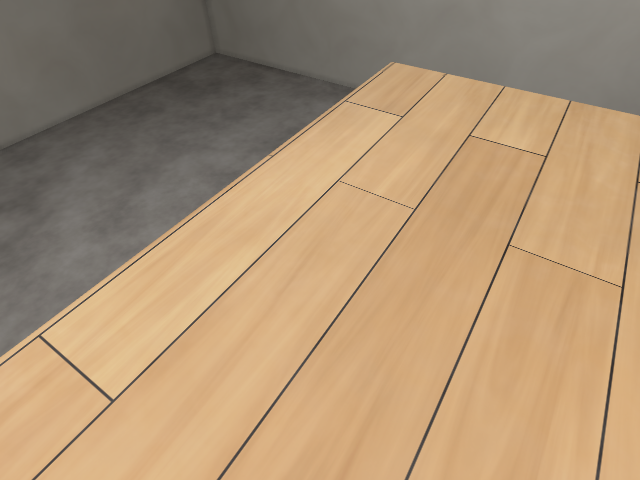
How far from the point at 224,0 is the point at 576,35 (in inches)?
84.43

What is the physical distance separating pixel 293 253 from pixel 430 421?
229 millimetres

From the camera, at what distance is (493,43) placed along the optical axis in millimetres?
1874

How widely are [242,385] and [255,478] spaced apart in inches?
2.97

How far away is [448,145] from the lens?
0.61 metres

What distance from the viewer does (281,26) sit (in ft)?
8.15

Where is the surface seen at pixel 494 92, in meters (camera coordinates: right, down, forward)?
(0.340, -0.288, 0.742)

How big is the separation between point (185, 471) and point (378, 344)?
0.19 metres

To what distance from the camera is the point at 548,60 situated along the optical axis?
1.79 m

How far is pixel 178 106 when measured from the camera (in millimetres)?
2333

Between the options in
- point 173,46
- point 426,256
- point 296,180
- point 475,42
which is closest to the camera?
point 426,256

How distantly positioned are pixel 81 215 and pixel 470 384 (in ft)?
5.77

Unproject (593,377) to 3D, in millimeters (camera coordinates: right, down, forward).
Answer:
(246, 124, 342)

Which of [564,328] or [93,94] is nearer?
[564,328]

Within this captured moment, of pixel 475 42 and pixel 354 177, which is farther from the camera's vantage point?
pixel 475 42

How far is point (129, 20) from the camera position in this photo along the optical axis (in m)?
2.32

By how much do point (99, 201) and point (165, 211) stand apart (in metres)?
0.33

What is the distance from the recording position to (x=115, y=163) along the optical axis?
6.274 ft

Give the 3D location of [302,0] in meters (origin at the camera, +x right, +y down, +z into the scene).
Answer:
(-0.105, -1.442, 2.293)

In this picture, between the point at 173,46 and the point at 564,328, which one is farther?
the point at 173,46

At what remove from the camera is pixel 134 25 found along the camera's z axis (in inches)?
92.61

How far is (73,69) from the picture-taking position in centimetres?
216.2

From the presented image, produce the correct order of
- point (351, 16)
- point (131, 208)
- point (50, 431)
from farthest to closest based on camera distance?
1. point (351, 16)
2. point (131, 208)
3. point (50, 431)
